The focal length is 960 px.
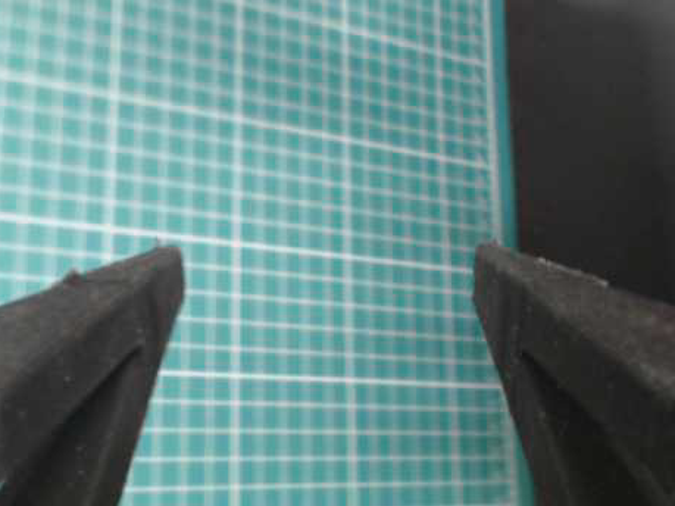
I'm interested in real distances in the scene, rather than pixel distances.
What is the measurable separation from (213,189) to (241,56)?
55 millimetres

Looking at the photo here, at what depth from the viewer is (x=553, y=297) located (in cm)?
11.9

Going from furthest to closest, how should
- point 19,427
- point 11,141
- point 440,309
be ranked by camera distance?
point 440,309 > point 11,141 > point 19,427

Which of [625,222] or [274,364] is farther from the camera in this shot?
[625,222]

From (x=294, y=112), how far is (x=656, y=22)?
230mm

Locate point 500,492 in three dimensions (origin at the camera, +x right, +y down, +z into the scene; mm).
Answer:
(67, 99, 398)

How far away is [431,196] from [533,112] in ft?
0.249

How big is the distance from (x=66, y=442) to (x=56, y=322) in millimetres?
25

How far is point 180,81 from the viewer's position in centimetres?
35.1

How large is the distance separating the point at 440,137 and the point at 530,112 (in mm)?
56

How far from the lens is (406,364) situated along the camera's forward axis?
0.384 metres

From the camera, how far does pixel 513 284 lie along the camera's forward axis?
0.132 m

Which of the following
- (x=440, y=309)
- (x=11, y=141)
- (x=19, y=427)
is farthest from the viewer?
(x=440, y=309)

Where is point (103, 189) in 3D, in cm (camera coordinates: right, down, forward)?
(-8.1, -2.2, 33.0)

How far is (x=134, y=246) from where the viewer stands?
333 mm

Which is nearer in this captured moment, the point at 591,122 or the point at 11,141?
the point at 11,141

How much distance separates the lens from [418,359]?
1.271ft

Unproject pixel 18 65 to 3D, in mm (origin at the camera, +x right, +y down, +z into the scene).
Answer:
(-108, -64, 320)

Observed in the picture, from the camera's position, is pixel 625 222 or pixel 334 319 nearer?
pixel 334 319

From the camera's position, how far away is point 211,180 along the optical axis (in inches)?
13.87

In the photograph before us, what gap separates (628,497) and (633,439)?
3.1 cm

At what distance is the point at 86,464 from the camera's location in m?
0.125

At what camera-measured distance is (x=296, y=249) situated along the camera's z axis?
0.367 m
